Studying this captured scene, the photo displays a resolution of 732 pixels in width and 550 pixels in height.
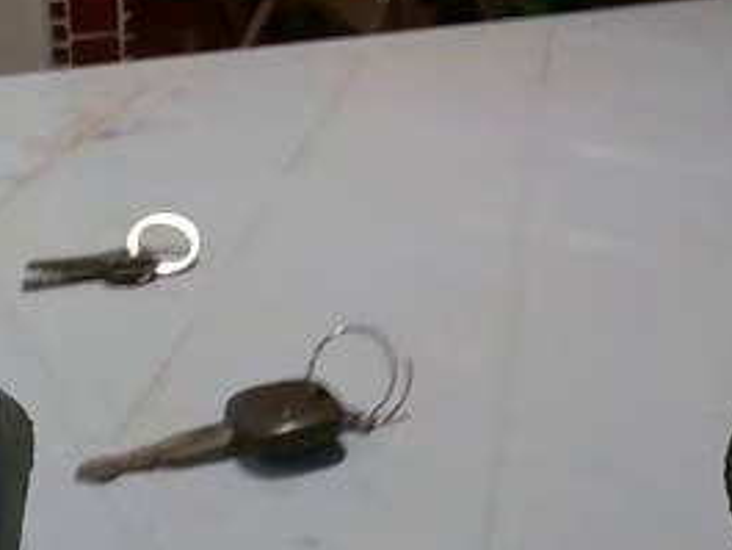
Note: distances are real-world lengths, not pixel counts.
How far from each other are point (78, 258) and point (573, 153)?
0.856 feet

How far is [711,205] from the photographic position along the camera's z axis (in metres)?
0.518

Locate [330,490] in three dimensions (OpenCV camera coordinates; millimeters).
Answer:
(-10, 60, 307)

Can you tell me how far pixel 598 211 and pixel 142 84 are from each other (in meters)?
0.275

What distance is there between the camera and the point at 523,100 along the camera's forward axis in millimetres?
658

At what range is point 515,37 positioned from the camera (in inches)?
32.57

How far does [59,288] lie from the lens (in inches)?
15.97

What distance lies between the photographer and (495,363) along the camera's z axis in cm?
37.5

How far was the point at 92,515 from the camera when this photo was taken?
0.290 m

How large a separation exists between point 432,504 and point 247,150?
282mm

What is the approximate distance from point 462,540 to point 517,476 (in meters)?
0.035

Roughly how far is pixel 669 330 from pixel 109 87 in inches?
14.07

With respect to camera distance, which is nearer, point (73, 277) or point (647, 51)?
point (73, 277)

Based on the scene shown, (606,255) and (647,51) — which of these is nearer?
(606,255)

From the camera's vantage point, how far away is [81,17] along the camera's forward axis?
3.318 ft

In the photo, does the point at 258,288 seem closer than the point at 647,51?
Yes

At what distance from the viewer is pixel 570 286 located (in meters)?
0.432

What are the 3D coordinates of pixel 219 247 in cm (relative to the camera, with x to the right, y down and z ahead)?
(-5.9, -1.0, 44.4)

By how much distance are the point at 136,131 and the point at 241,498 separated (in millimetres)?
306

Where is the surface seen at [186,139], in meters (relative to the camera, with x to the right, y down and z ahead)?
(-0.089, -0.066, 0.555)

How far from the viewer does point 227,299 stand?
40.5cm
